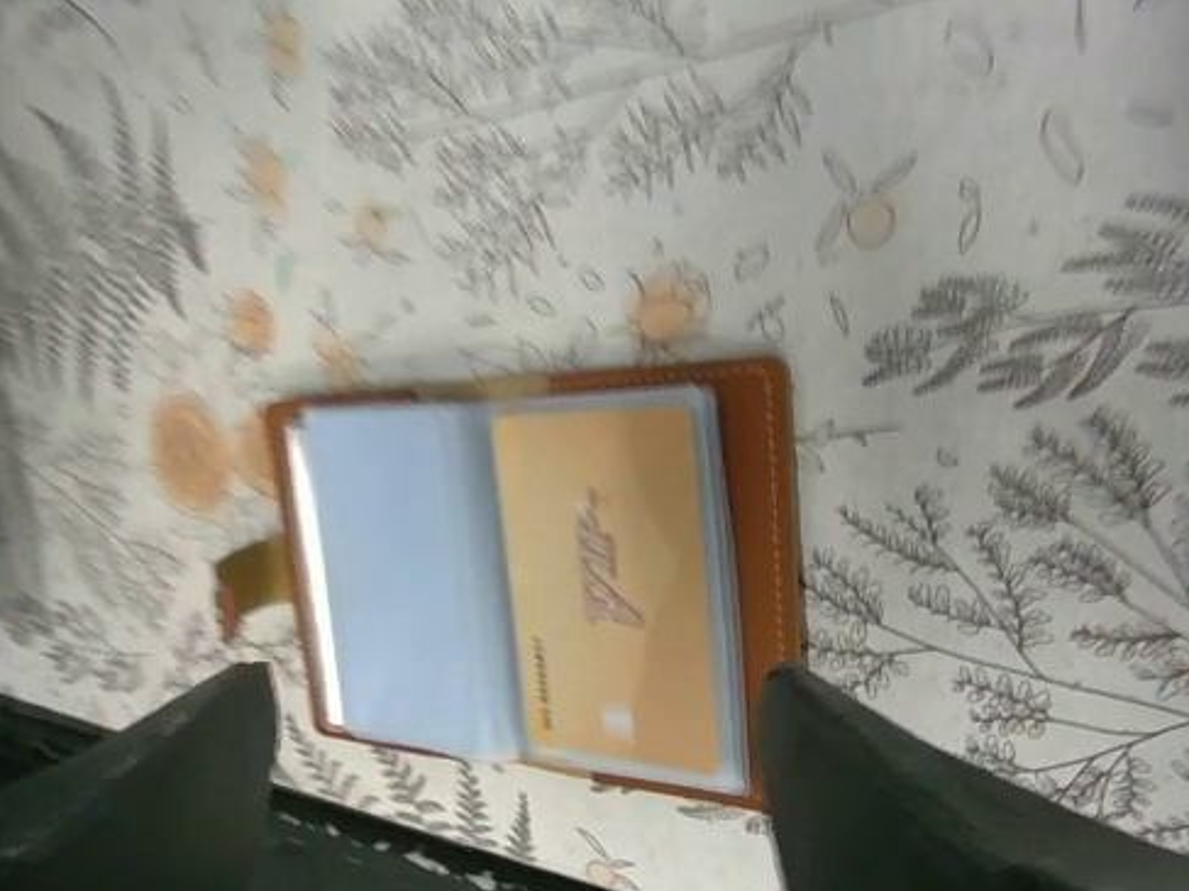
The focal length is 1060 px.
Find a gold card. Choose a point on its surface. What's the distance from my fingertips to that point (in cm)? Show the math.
Where the fingertips would meet: pixel (512, 686), depth ≈ 14.9 cm
Gold card: pixel (604, 518), depth ≈ 24.5 cm
Ahead = object depth − fingertip depth = 24.5 − 14.9 = 9.6 cm
Right of the fingertips ≈ 2.1 cm
Down from the fingertips ≈ -2.7 cm
Straight-line distance = √(ahead² + right² + down²) = √(9.6² + 2.1² + (-2.7)²) = 10.2 cm
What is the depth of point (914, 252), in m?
0.201
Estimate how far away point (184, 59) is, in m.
0.305
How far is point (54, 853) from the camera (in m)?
0.083
